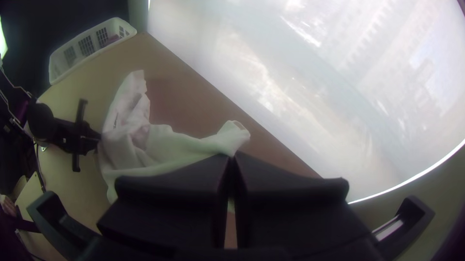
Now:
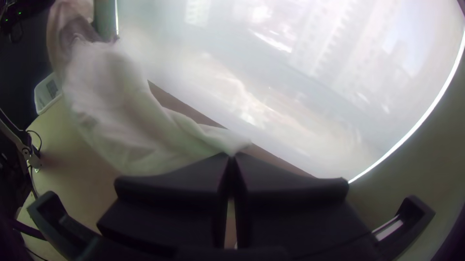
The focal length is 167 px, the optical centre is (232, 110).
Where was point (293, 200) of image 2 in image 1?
on the gripper
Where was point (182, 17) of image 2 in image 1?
out of view
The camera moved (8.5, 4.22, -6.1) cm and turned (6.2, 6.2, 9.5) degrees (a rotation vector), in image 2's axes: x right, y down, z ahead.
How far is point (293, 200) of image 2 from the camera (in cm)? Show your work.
Match in image 1: it moves with the camera, so can't triangulate
Estimated depth: about 3.6 cm
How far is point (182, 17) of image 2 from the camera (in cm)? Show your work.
Match in image 1: out of view, so can't triangulate
Estimated depth: about 65.4 cm
